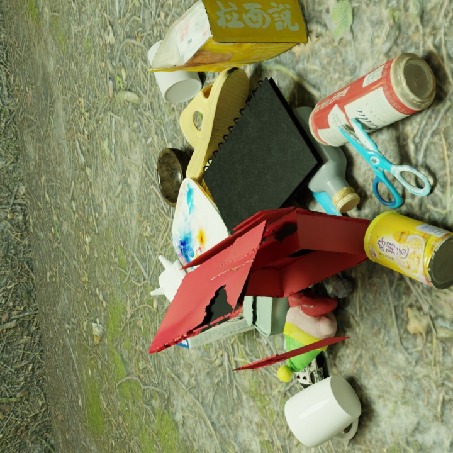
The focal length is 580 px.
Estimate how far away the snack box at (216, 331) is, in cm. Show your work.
Edges: (177, 344), (246, 321)
Actual span ~ 13.5 cm
Span in the image = sqrt((246 - 177)**2 + (344 - 321)**2) = 73 px
Depth = focal length * actual span / span in the image = 580 * 13.5 / 73 = 107.3 cm
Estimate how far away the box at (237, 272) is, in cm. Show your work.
Edges: (167, 309), (369, 221)
Actual span ~ 28.3 cm
Span in the image = sqrt((369 - 167)**2 + (309 - 221)**2) = 220 px
Depth = focal length * actual span / span in the image = 580 * 28.3 / 220 = 74.6 cm
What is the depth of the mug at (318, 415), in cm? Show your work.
Edges: (290, 429), (359, 398)
Actual span ~ 11.4 cm
Span in the image = sqrt((359 - 290)**2 + (429 - 398)**2) = 76 px
Depth = focal length * actual span / span in the image = 580 * 11.4 / 76 = 87.0 cm
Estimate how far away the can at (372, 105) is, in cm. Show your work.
Edges: (311, 132), (432, 72)
Actual span ~ 16.7 cm
Span in the image = sqrt((432 - 311)**2 + (132 - 72)**2) = 135 px
Depth = focal length * actual span / span in the image = 580 * 16.7 / 135 = 71.7 cm
